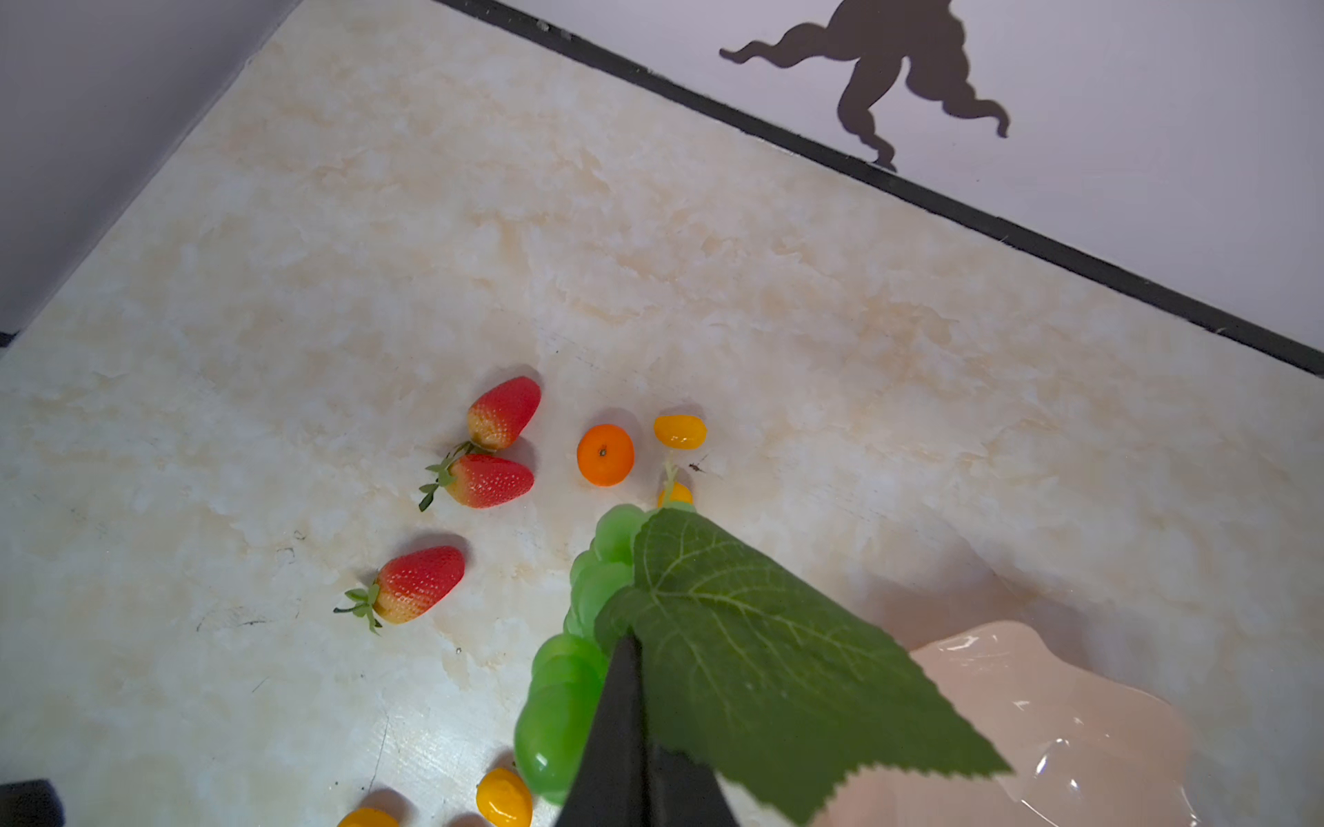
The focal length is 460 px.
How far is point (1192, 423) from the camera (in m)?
0.384
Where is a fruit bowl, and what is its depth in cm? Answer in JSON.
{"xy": [1091, 742], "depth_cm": 29.6}
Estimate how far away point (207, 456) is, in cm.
35.3
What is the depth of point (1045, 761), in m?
0.316
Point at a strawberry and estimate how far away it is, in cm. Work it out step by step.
Location: (420, 575)
Edge pixels: (385, 565), (420, 615)
Size in pixels = √((420 - 385)² + (615 - 565)²) = 61 px
Physical size ≈ 3.9 cm
Depth = focal length · physical size / size in pixels = 460 · 3.9 / 61 = 29.4 cm
